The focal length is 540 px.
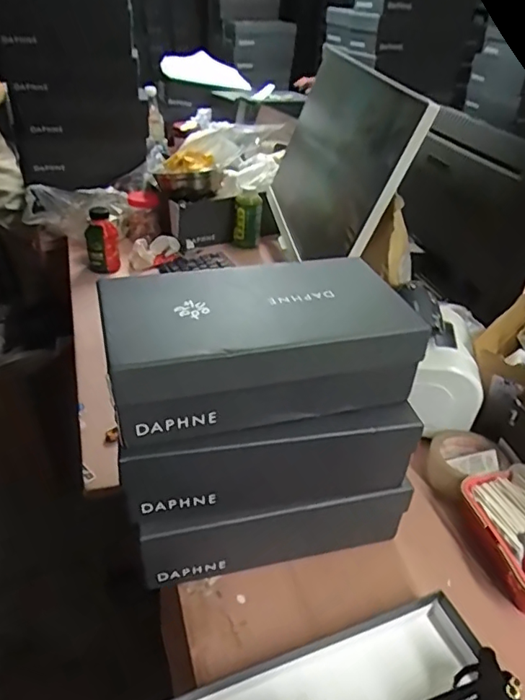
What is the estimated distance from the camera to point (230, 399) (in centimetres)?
49.4

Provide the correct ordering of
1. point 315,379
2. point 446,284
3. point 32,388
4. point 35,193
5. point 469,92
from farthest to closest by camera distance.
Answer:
point 469,92 → point 32,388 → point 35,193 → point 446,284 → point 315,379

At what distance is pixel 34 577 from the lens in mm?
1256

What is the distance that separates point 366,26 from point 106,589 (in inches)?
67.00

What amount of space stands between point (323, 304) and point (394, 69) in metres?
1.344

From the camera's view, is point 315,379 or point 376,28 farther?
point 376,28

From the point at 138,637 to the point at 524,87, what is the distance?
2.093 m

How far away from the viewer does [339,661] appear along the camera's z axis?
0.519m

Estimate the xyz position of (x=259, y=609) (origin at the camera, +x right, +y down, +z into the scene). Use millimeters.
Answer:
(-3, 276, 575)

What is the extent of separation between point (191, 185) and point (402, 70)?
2.670 ft

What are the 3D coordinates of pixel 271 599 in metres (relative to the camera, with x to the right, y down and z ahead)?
(0.010, 0.269, 0.582)

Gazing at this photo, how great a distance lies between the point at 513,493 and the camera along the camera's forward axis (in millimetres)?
648

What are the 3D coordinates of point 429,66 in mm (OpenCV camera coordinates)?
(527, -894, 1705)

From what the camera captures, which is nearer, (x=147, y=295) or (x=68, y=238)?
(x=147, y=295)

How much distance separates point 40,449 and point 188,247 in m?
0.829

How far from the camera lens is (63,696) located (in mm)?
1222

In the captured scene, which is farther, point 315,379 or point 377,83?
point 377,83

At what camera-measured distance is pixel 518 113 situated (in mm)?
1940

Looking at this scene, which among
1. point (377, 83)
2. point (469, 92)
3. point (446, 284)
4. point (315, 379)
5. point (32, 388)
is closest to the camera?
point (315, 379)

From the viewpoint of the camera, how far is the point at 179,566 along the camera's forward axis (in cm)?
57.3

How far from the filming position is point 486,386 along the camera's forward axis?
2.505ft

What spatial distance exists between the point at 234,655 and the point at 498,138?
0.715 meters

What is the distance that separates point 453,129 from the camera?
72.7cm
